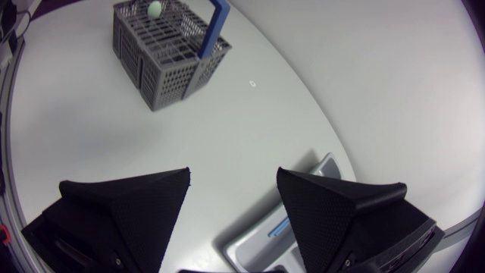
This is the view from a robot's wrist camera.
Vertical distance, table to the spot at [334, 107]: 4.6 cm
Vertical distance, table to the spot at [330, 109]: 2.8 cm
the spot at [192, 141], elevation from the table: 0.0 cm
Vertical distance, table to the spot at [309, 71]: 4.9 cm
